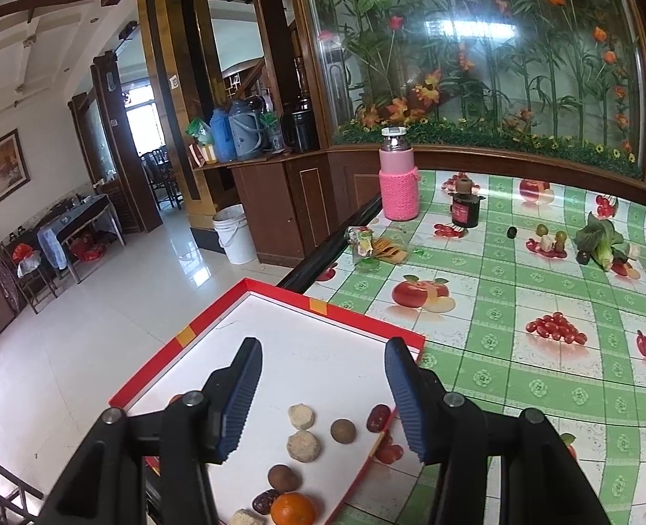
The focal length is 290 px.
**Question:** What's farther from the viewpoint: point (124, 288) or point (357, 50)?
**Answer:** point (124, 288)

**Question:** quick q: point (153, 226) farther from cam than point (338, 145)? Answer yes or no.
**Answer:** yes

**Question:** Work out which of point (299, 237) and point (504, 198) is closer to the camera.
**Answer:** point (504, 198)

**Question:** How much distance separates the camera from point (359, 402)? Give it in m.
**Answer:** about 0.25 meters

